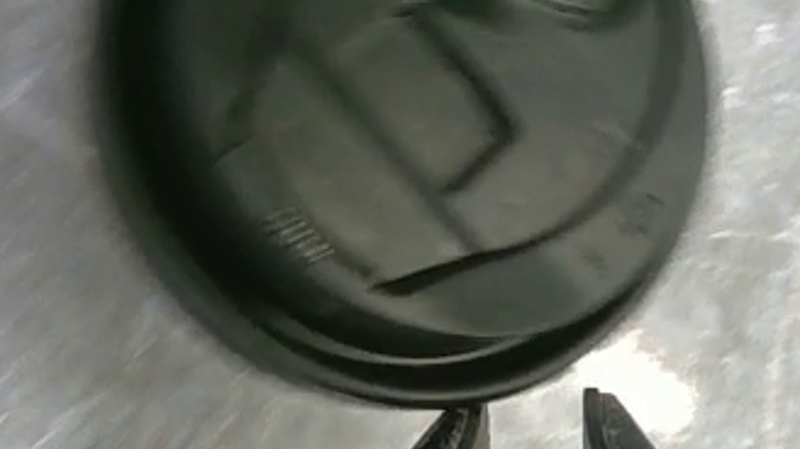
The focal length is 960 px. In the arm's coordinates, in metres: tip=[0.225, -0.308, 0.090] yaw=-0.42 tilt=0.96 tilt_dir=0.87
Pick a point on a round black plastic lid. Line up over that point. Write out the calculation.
Round black plastic lid: at (408, 184)
Spot straight below the gripper: (407, 387)
Error right in the image ≈ -0.026 m
Error up in the image ≈ 0.032 m
Image right, in the arm's axes = (cos(yaw), sin(yaw)) = (cos(-0.42), sin(-0.42)) = (0.913, -0.408)
Image up, in the arm's axes = (-sin(yaw), cos(yaw)) = (0.408, 0.913)
Move = error right * image right + error up * image up = -0.026 * (0.913, -0.408) + 0.032 * (0.408, 0.913) = (-0.011, 0.040) m
Target = tip + move = (0.225, -0.308) + (-0.011, 0.040) = (0.214, -0.268) m
Distance to move = sqrt((-0.011)^2 + 0.040^2) = 0.041 m
Already lined up (within 0.02 m)? 0.041 >= 0.02, so no
